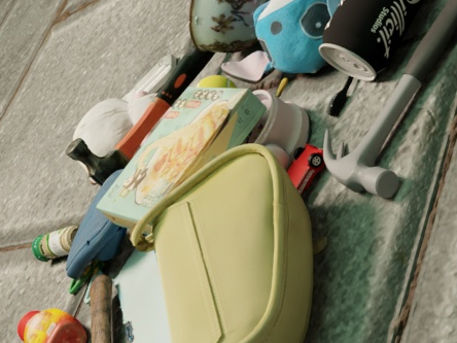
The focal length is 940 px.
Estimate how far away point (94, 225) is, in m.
1.239
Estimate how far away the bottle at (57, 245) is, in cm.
142.2
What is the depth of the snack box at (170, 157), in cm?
110.1
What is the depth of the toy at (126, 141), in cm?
141.1
